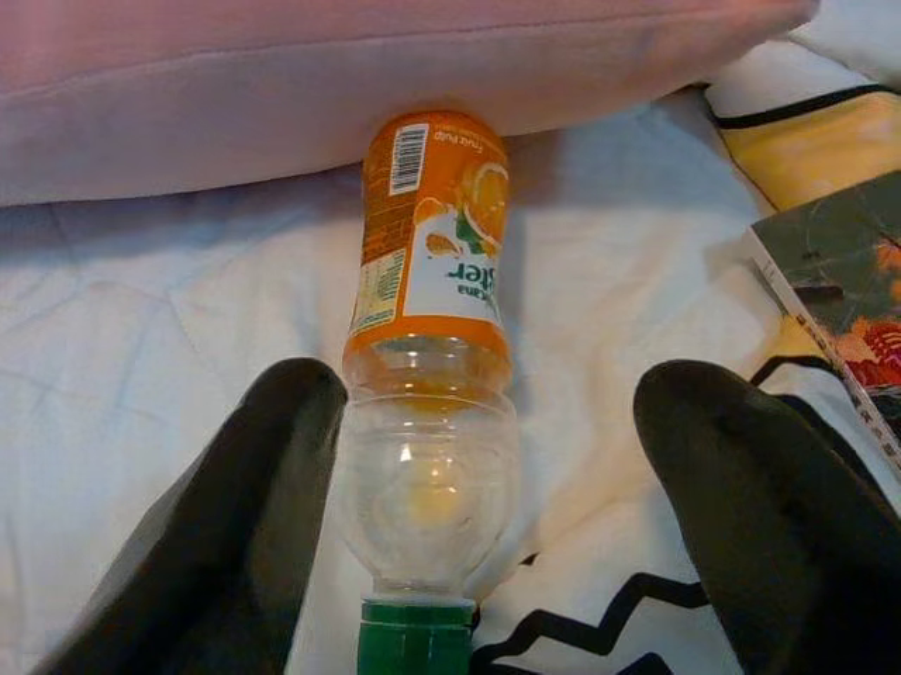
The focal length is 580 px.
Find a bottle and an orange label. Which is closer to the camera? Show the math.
Bottle: pixel (427, 471), depth ≈ 15.6 cm
Orange label: pixel (437, 179), depth ≈ 18.8 cm
Compare the depths: 15.6 < 18.8
Closer: bottle
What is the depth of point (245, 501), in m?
0.06
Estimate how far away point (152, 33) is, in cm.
16.2
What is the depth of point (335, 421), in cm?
10.3
